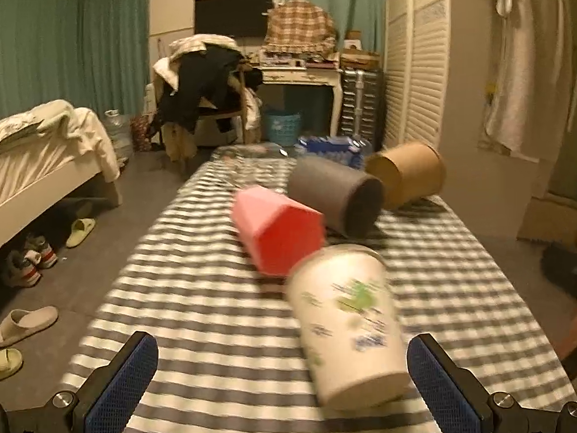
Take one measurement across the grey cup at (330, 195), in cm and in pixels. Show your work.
Physical span ≈ 10.9 cm
Endpoints: (288, 181), (379, 213)
Apparent span = √((379 - 288)² + (213 - 181)²) = 96 px
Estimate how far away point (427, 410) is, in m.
0.15
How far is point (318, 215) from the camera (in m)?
0.25
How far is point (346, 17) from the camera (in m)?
2.01
